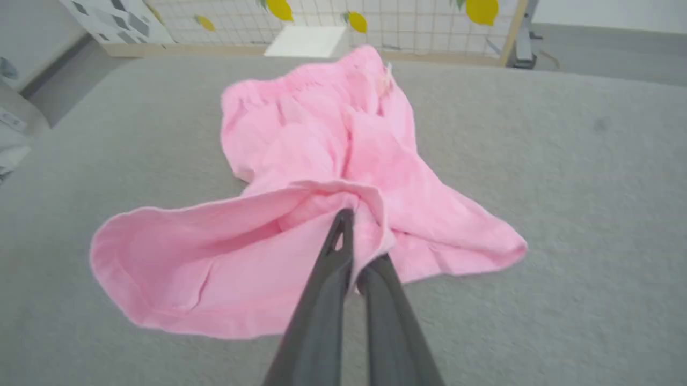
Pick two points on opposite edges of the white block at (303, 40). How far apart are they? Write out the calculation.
Real span ≈ 24.5 cm
Endpoints: (273, 40), (348, 42)
Span in pixels = √((348 − 273)² + (42 − 40)²) = 75 px
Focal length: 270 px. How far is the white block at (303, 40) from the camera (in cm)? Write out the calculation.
Distance from the camera = focal length × real span ÷ span in pixels = 270 × 24.5 ÷ 75 = 88.2 cm
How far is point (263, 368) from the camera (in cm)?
18.6
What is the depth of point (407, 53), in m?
0.826
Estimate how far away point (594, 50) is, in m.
0.799
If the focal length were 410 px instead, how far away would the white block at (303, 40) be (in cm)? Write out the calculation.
Distance from the camera = focal length × real span ÷ span in pixels = 410 × 24.5 ÷ 75 = 133.9 cm
